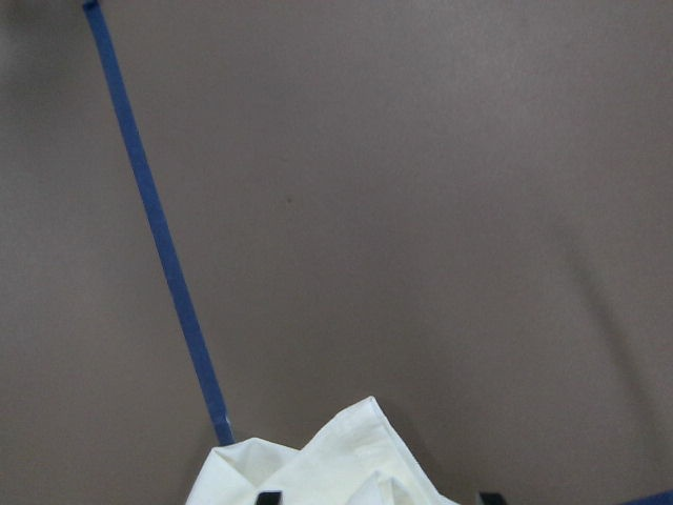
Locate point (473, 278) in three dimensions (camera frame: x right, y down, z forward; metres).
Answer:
(0.064, 0.013, 0.230)

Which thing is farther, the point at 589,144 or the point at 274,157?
the point at 274,157

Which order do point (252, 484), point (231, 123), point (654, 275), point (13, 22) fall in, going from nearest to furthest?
point (654, 275), point (252, 484), point (231, 123), point (13, 22)

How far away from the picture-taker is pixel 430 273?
23.5 centimetres

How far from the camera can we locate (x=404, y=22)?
0.813 feet

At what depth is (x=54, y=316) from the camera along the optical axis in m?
0.28

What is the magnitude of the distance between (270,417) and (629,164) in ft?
0.68

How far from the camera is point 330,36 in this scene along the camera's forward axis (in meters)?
0.26

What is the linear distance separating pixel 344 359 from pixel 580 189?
13.7 centimetres

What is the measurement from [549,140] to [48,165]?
0.28 metres

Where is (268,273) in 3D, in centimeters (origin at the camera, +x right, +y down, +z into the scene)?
(-3.6, 1.1, 25.3)

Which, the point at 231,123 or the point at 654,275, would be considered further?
the point at 231,123

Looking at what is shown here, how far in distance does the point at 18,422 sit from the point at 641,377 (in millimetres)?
326

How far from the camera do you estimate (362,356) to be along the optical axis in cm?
23.8

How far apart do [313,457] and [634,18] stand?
0.26 meters

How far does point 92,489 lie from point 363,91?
0.26 metres

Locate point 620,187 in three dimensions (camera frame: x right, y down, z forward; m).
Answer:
(0.128, -0.029, 0.219)

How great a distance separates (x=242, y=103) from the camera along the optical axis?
0.865 ft

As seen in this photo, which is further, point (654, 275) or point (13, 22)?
point (13, 22)

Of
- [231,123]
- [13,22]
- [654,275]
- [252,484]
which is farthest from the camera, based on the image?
[13,22]

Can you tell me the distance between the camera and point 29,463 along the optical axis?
0.900 feet

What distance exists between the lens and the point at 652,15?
0.22m

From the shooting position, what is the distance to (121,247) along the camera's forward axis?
272mm
